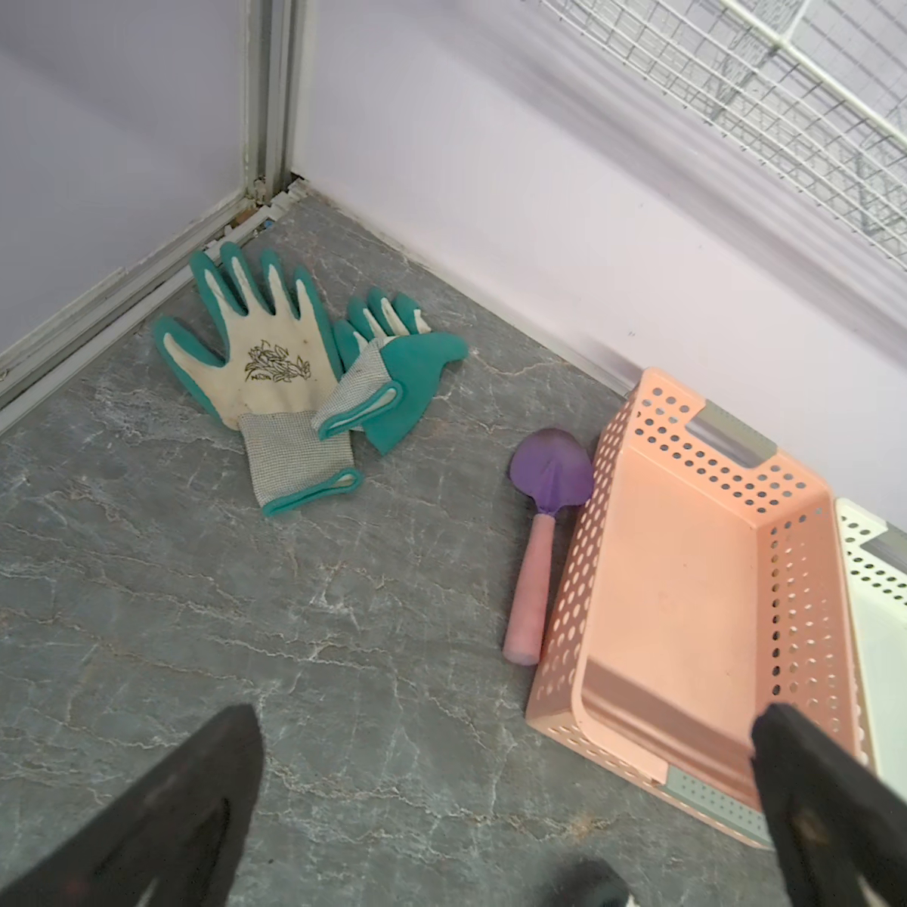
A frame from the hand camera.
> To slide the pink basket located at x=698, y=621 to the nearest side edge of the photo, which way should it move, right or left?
right
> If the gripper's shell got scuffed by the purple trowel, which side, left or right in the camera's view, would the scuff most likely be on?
right
